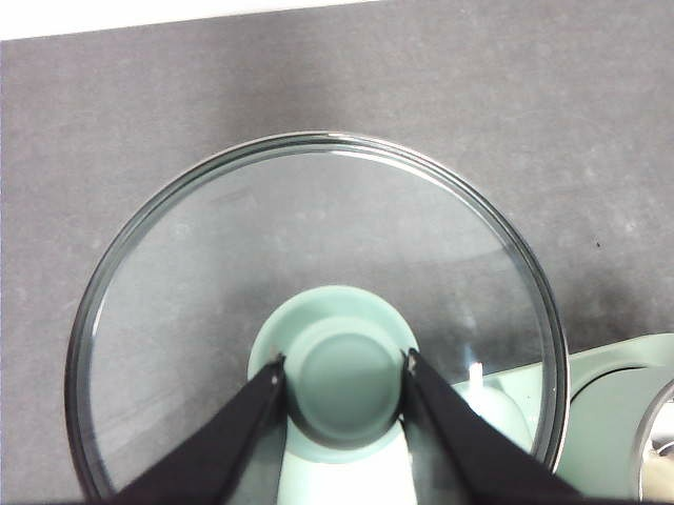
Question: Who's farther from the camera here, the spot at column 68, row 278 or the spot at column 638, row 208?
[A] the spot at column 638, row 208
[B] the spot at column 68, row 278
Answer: [A]

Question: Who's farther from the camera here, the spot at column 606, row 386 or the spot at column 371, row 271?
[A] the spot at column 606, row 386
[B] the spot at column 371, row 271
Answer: [B]

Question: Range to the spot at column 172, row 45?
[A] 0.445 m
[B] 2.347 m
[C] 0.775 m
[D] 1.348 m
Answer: [A]

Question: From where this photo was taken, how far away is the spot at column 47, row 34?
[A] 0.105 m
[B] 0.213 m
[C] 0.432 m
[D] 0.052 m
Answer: [C]

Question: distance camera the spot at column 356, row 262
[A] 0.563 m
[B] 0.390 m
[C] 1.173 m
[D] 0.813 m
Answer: [B]

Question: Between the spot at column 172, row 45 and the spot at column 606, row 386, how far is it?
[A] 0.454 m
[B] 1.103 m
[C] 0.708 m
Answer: [A]

